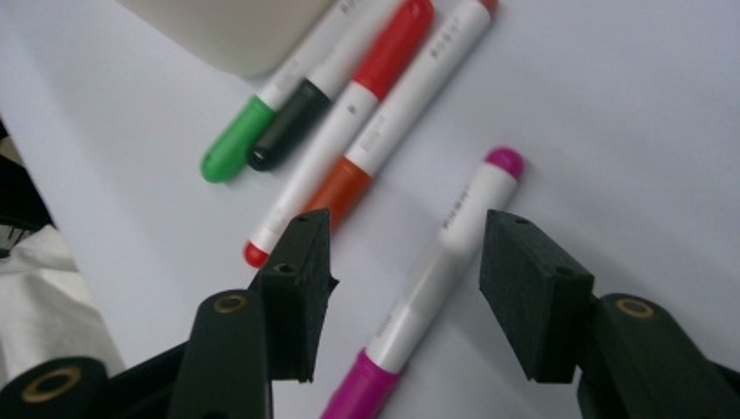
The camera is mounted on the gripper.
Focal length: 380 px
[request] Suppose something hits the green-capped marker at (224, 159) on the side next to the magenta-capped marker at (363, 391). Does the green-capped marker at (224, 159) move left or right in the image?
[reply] left
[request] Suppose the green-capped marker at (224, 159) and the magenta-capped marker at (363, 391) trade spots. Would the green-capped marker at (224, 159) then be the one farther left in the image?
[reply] no
